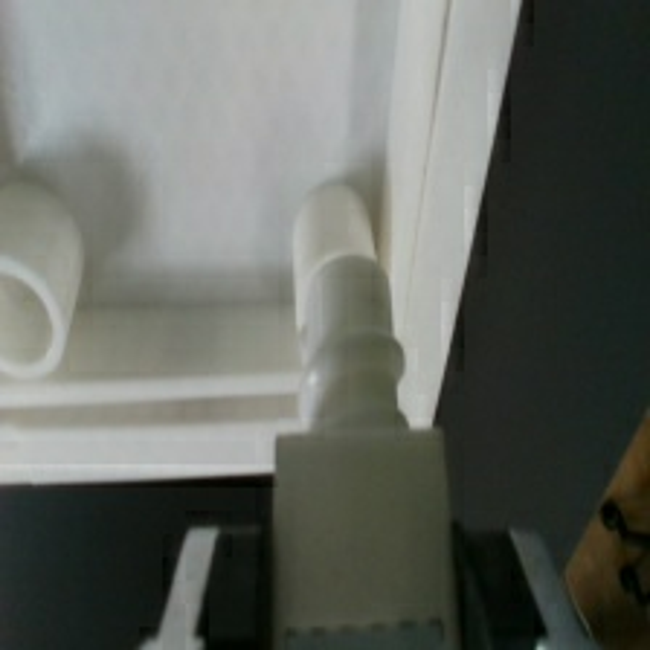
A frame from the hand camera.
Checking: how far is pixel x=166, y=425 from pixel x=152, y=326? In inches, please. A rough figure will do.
1 inch
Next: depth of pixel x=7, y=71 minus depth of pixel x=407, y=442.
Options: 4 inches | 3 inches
3 inches
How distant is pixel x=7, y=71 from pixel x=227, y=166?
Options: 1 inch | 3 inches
3 inches
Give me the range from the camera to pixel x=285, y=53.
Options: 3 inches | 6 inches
6 inches
